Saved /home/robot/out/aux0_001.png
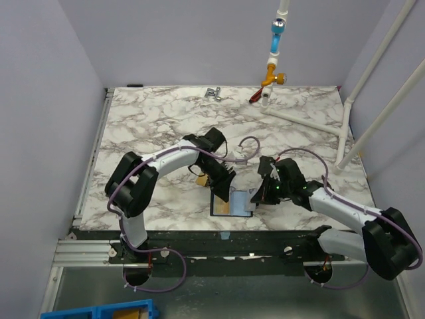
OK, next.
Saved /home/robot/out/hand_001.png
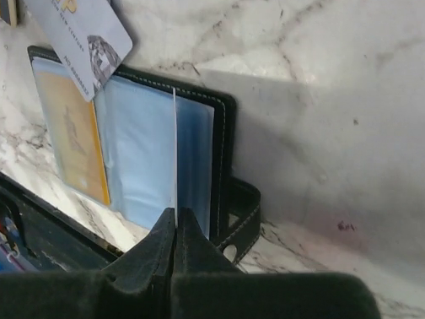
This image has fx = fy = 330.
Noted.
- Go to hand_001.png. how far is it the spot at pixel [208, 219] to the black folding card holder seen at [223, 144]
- 0.043 m
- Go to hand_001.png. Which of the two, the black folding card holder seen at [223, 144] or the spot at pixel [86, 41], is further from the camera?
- The spot at pixel [86, 41]
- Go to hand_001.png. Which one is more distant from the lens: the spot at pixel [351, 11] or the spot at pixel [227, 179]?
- The spot at pixel [227, 179]
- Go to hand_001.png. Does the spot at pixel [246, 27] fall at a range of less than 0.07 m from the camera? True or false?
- False
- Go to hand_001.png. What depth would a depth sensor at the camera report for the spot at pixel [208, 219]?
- 0.167 m
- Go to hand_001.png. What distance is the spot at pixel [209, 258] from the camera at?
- 0.086 m
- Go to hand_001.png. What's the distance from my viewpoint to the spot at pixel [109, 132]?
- 0.189 m
